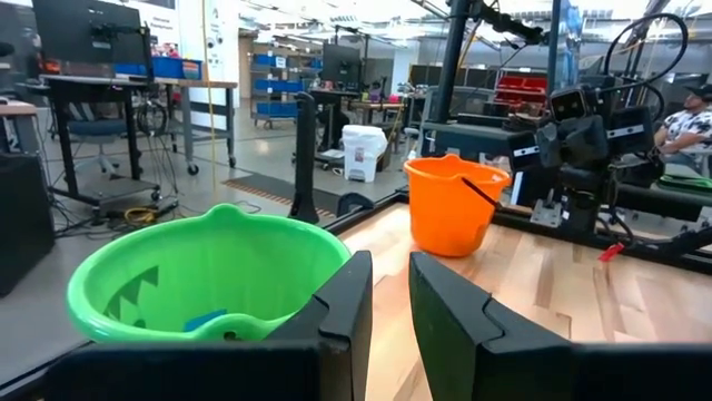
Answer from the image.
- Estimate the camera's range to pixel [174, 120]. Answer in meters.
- 4.41 meters
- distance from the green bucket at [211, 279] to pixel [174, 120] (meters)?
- 4.77 meters
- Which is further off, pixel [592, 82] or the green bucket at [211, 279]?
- pixel [592, 82]
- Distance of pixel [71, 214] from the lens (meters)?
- 2.69 meters
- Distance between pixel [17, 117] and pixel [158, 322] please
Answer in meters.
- 2.53 meters
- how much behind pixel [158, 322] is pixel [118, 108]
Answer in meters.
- 3.01 meters
